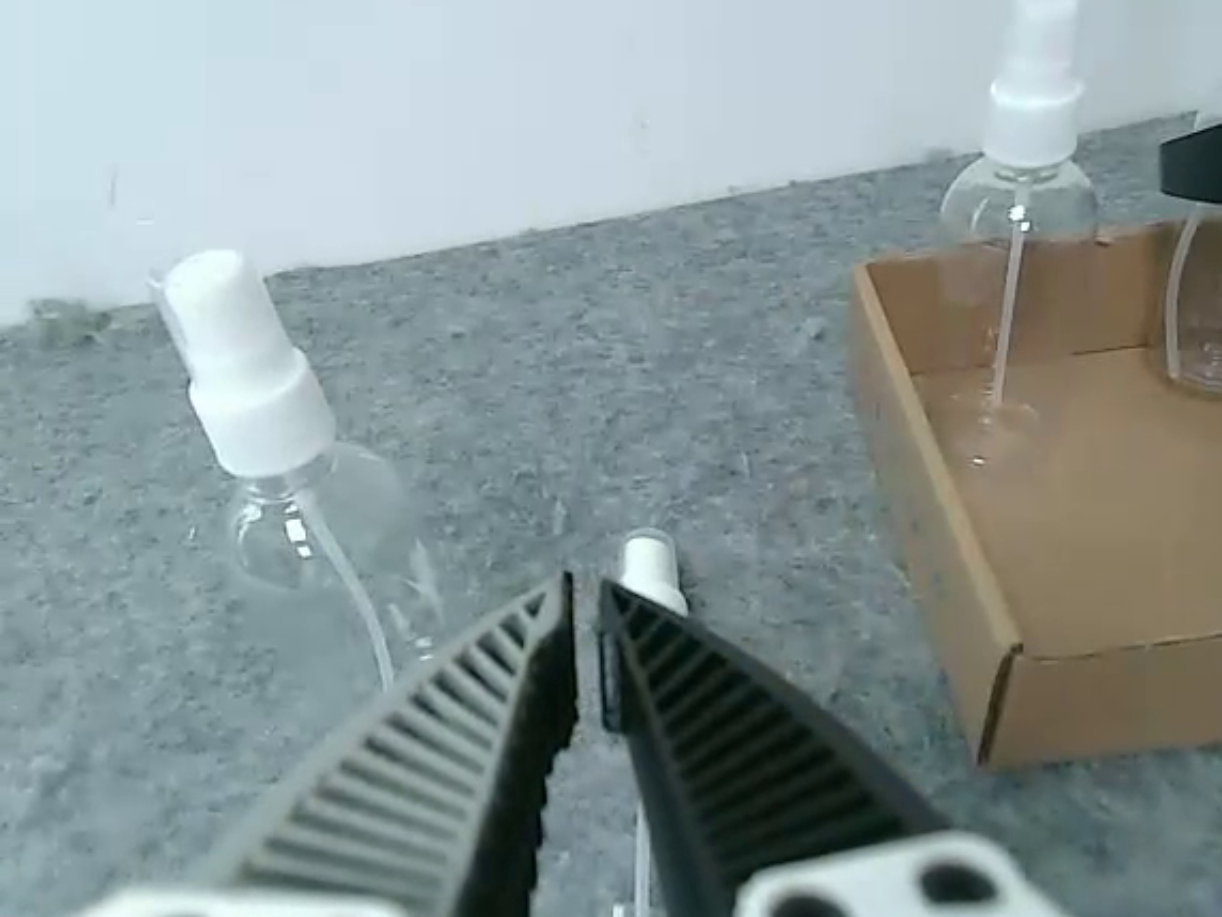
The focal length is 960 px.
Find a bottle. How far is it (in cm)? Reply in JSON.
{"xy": [1022, 206], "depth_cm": 33.0}
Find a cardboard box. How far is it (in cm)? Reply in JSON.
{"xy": [1169, 597], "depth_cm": 35.5}
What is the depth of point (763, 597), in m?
0.37
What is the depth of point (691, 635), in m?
0.12
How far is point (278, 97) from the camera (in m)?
0.53
